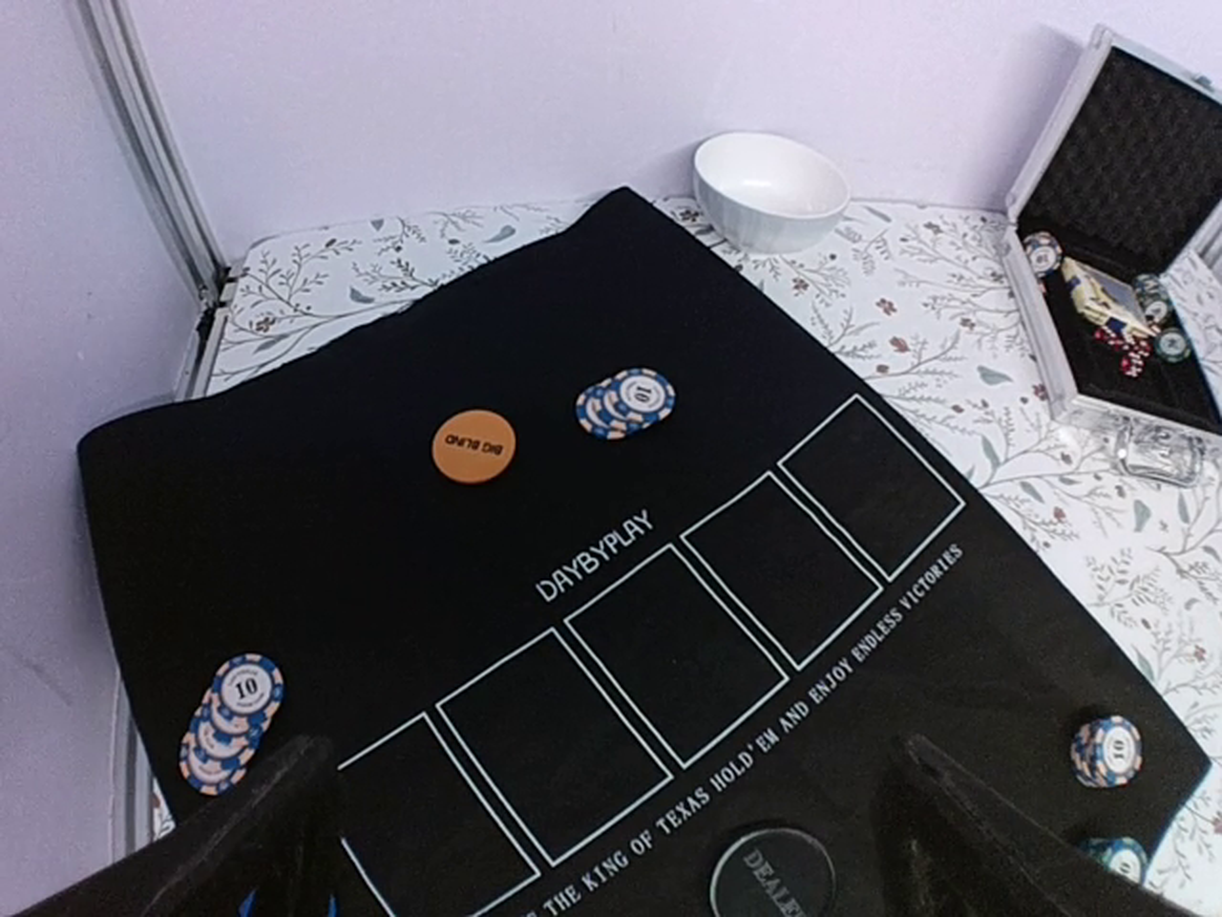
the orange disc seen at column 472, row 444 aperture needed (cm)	4.8
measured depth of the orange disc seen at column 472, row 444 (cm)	37.1
